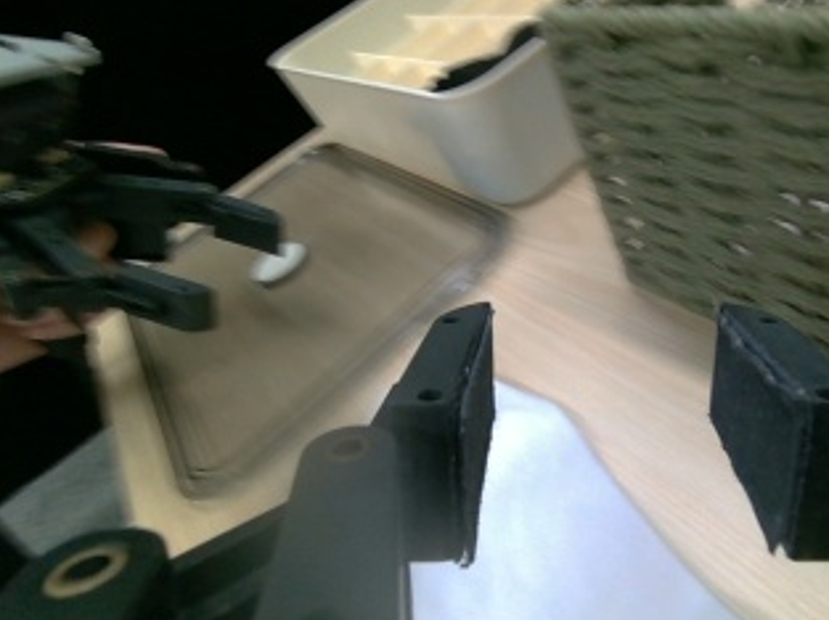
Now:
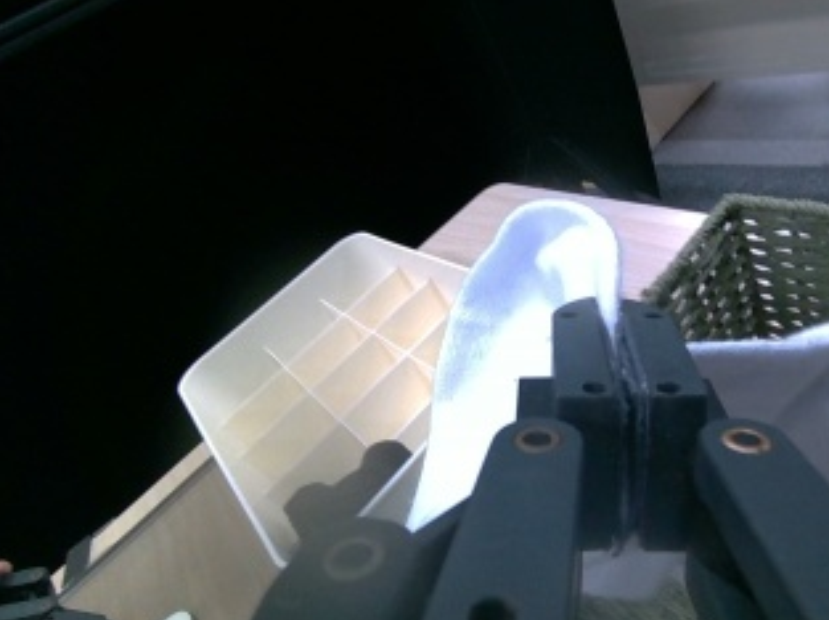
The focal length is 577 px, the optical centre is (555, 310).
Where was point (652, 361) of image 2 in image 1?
on the gripper
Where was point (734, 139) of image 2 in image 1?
hidden
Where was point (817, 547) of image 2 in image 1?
on the gripper
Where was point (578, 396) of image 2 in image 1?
on the gripper
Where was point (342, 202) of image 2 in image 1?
hidden
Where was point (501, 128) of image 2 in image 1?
out of view
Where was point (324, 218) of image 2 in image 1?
hidden
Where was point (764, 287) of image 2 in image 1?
out of view
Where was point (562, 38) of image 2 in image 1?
out of view
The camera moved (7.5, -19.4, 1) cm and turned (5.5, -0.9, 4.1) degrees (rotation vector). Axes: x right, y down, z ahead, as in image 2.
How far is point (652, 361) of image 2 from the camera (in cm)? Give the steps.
In image 1: it moves with the camera, so can't triangulate
Depth ≈ 8.6 cm
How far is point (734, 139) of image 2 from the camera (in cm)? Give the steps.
In image 1: hidden, so can't triangulate
Depth ≈ 175.0 cm
